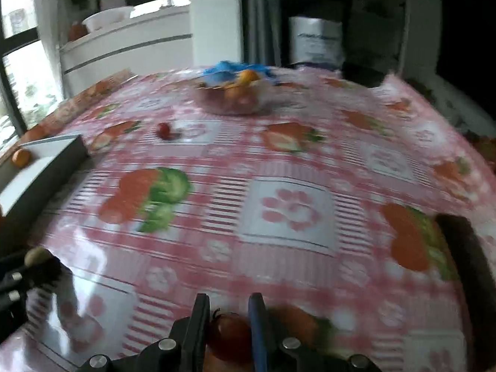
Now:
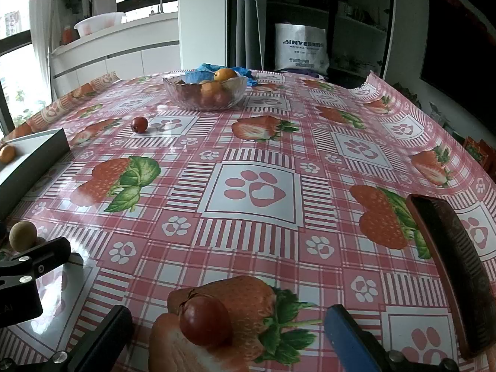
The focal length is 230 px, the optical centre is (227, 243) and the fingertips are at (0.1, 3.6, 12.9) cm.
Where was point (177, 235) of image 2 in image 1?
[217, 260]
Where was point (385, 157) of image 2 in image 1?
[410, 169]
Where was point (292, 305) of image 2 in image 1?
[329, 332]
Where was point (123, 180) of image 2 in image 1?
[153, 195]
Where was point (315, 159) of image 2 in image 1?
[345, 174]
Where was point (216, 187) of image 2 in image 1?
[253, 207]
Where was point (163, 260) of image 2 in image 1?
[205, 288]
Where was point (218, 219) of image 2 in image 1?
[257, 244]
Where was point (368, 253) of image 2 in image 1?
[395, 278]
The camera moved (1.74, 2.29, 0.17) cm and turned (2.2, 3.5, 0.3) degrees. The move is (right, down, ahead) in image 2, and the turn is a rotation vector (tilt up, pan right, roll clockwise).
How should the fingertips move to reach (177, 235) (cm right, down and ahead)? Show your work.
Same point in image 1: (217, 260)
Lens distortion: small
Without the rotation = (217, 260) rotated by (-2.2, -3.5, -0.3) degrees = (203, 269)
Shift in y = 269 - 235 = 34 px
Pixels from centre = 269 - 243 = 26 px
Depth = (focal length × move down - pixels from centre × move ahead) / shift = (230 × 2.29 - 26 × 0.17) / 34 = (526.7 - 4.42) / 34 = 522.28 / 34 = 15.4 cm
Right of the camera = (x - centre x) × depth / focal length = (177 - 227) × 15.4 / 230 = -3.3 cm
Down from the camera = (y - centre y) × depth / focal length = (235 - 243) × 15.4 / 230 = -0.5 cm
From the fingertips = (right, down, depth) - fingertips = (-3.3, -0.5, 15.4) - (0.1, 3.6, 12.9) = (-3.4, -4.1, 2.5) cm
Between the fingers? no
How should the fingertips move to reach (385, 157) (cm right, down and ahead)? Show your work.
Same point in image 1: (410, 169)
Lens distortion: large, but it mostly cancels out here
Without the rotation = (410, 169) rotated by (-2.2, -3.5, -0.3) degrees = (386, 181)
Shift in y = 181 - 157 = 24 px
Pixels from centre = 181 - 243 = -62 px
Depth = (focal length × move down - pixels from centre × move ahead) / shift = (230 × 2.29 - (-62) × 0.17) / 24 = (526.7 - (-10.54)) / 24 = 537.24 / 24 = 22.4 cm
Right of the camera ≈ 20.1 cm
Down from the camera ≈ -10.9 cm
From the fingertips = (right, down, depth) - fingertips = (20.1, -10.9, 22.4) - (0.1, 3.6, 12.9) = (20.0, -14.5, 9.5) cm
Between the fingers? no
